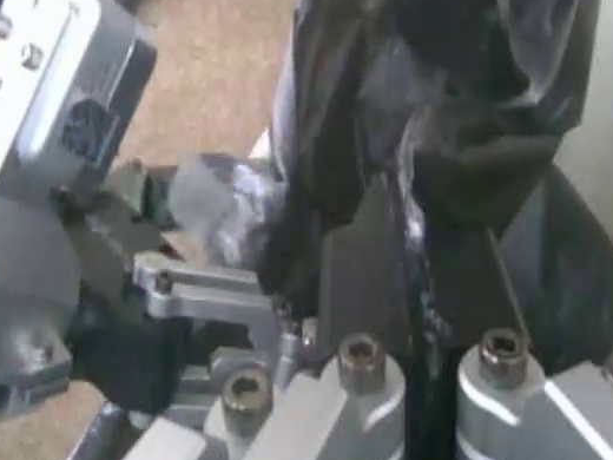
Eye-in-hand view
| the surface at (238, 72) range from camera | 664 millimetres |
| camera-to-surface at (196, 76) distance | 680 millimetres |
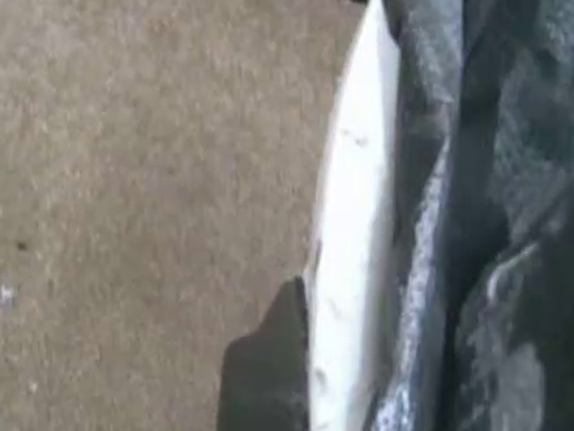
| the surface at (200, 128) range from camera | 410 millimetres |
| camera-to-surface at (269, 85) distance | 441 millimetres |
